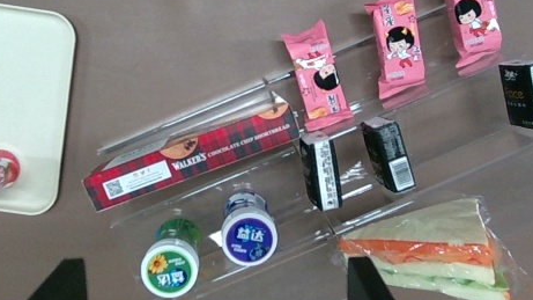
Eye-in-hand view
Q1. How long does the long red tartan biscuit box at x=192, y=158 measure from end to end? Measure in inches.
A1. 9.3

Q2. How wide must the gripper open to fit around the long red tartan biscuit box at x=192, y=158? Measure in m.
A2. 0.043

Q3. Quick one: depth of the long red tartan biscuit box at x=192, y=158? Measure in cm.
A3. 48.2

